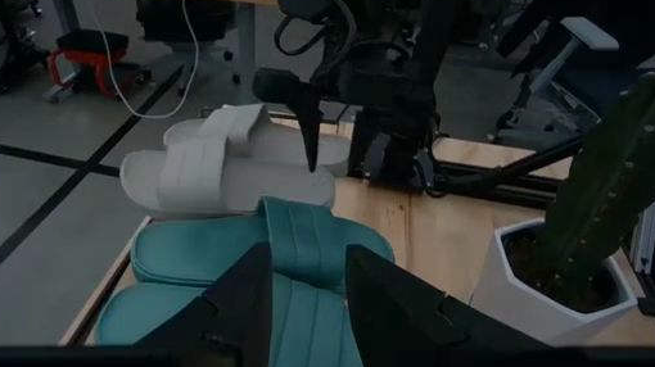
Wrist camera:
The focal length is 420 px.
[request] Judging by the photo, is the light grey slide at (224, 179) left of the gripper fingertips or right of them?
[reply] left
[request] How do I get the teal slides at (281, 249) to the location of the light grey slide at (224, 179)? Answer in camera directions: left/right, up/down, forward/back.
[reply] 6.4 cm to the left, 6.9 cm up and 10.1 cm forward
